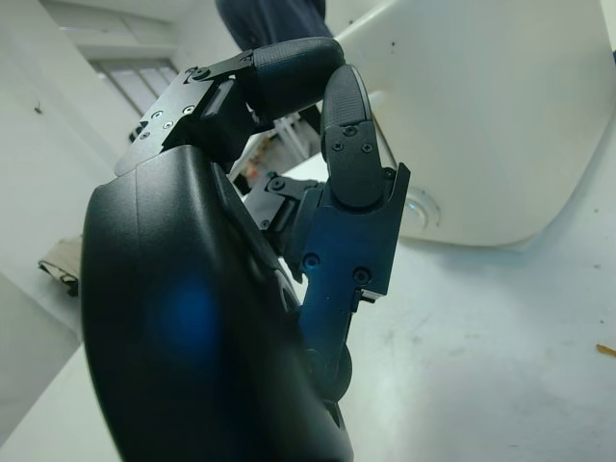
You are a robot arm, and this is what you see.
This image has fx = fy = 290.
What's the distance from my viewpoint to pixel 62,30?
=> Maybe 230.8 cm.
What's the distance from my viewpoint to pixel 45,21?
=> Maybe 214.9 cm.
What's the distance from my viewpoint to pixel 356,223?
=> Maybe 7.7 cm.
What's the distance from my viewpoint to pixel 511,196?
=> Maybe 15.2 cm.
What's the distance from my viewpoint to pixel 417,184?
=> Maybe 17.4 cm.
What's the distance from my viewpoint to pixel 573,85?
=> Maybe 16.0 cm.
